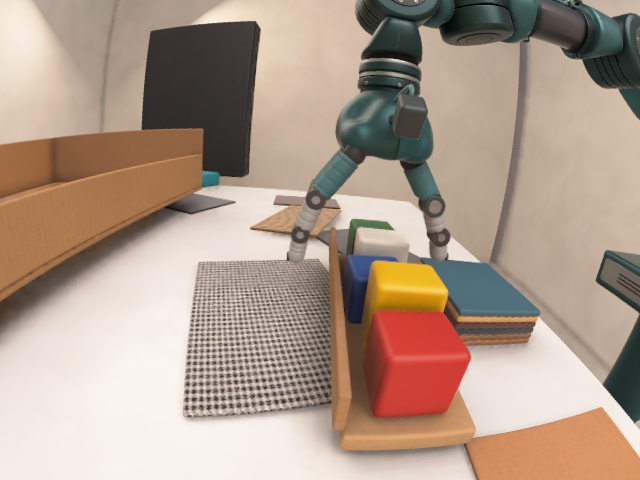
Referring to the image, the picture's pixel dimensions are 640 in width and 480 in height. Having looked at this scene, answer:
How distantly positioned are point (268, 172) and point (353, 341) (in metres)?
2.283

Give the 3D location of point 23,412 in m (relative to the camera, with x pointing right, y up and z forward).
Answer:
(-0.246, -0.143, 0.144)

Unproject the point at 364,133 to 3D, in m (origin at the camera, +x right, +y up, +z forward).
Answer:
(0.035, 0.085, 0.236)

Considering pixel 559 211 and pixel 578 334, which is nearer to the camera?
pixel 578 334

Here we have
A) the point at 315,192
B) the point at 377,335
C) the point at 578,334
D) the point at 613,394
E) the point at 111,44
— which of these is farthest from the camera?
the point at 111,44

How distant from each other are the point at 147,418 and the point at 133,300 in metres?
0.195

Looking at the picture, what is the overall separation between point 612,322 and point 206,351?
80.76 inches

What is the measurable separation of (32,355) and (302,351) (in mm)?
289

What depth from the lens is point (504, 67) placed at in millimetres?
2069

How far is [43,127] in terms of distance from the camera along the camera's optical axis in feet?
5.124

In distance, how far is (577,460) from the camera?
0.145m

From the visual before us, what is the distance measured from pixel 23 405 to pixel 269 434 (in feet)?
0.720

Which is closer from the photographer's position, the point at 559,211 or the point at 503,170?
the point at 559,211

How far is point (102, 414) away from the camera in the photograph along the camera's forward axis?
6.97 inches

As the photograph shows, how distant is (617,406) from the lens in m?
0.190

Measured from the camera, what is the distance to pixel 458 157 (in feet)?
7.703

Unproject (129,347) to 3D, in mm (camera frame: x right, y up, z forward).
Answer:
(-192, -108, 261)

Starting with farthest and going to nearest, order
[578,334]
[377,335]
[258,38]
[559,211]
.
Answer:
[559,211] → [578,334] → [258,38] → [377,335]

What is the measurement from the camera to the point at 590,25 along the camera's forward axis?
20.1cm

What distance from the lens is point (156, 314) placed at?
32.3 centimetres

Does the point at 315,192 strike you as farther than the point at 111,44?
No

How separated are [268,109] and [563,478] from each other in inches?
99.07

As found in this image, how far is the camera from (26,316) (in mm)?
255
